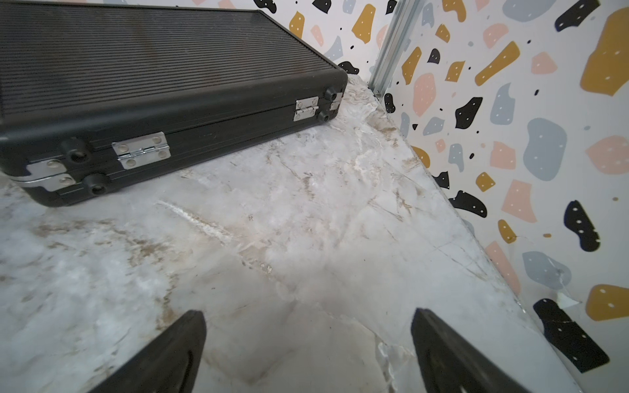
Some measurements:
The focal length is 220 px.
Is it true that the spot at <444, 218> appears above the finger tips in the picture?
yes

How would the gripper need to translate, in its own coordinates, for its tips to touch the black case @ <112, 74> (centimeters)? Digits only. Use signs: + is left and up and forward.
(15.3, 9.0, 12.5)

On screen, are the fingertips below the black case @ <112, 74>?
yes

